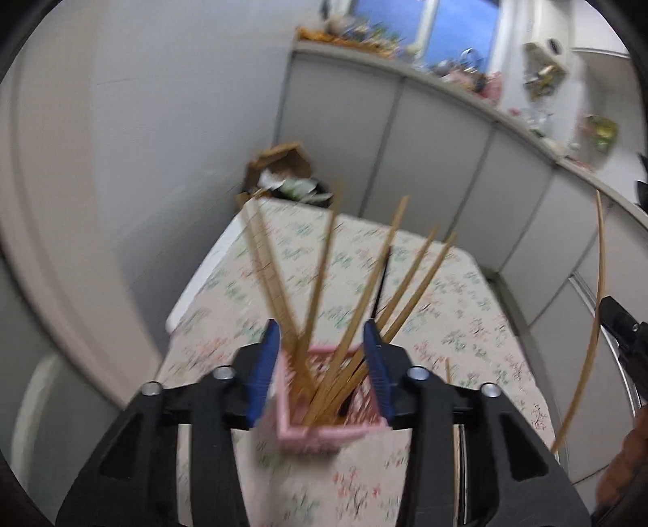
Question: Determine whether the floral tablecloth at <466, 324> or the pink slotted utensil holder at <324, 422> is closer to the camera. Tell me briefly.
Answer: The pink slotted utensil holder is closer.

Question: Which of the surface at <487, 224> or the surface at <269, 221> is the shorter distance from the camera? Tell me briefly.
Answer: I'd say the surface at <269, 221>.

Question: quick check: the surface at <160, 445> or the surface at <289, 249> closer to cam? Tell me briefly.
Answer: It's the surface at <160, 445>.

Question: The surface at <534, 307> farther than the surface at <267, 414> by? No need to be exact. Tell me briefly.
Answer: Approximately 556 millimetres.

